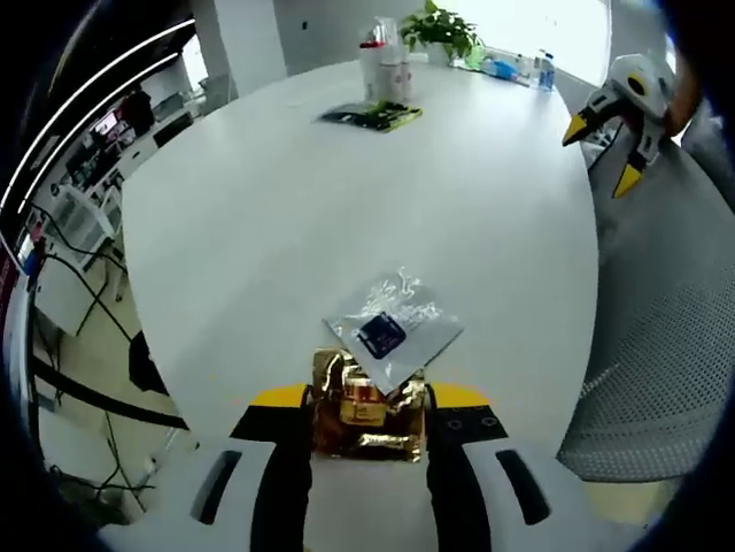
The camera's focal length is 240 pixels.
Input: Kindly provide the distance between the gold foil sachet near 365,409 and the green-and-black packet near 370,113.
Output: Approx. 39.5 cm
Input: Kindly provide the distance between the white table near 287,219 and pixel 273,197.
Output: Approx. 4.5 cm
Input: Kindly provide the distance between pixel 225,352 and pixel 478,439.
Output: Approx. 15.5 cm
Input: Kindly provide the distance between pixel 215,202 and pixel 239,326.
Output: Approx. 17.8 cm
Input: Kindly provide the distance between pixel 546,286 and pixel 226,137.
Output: Approx. 57.4 cm
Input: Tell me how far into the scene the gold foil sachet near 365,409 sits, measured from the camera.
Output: Approx. 11.6 cm
